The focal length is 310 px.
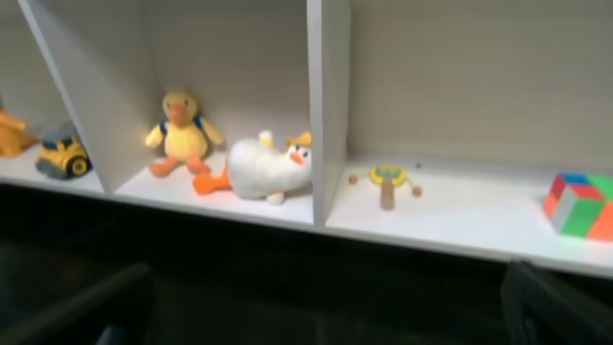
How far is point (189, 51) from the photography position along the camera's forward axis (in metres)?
0.481

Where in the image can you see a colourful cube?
(579,205)

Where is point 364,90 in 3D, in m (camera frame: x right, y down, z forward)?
(0.090, -0.129, 0.475)

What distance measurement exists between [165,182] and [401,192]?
1.124ft

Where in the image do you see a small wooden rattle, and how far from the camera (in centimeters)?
(385, 180), 43.0 centimeters

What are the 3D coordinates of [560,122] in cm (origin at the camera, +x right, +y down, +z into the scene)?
(35.7, -7.4, 43.4)

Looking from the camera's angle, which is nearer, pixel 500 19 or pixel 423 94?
pixel 500 19

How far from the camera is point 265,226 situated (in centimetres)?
50.1

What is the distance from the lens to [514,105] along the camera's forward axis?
0.438 metres

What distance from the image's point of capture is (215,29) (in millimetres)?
452

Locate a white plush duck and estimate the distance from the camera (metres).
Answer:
(263, 170), 0.388 metres

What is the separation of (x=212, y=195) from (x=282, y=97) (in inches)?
7.14

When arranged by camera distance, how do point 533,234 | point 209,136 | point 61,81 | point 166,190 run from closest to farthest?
1. point 533,234
2. point 61,81
3. point 166,190
4. point 209,136

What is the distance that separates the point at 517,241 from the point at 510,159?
19.0cm

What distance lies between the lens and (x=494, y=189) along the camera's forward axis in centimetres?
42.1

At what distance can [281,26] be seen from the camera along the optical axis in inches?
16.86

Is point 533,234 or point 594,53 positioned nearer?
point 533,234

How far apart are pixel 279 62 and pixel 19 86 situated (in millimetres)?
637

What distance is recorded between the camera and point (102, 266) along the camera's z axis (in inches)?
17.51

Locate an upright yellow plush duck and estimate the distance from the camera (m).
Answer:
(183, 132), 0.488 m

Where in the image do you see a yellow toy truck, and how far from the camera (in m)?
(62, 155), 0.466 m

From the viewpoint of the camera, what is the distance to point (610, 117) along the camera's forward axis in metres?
0.416
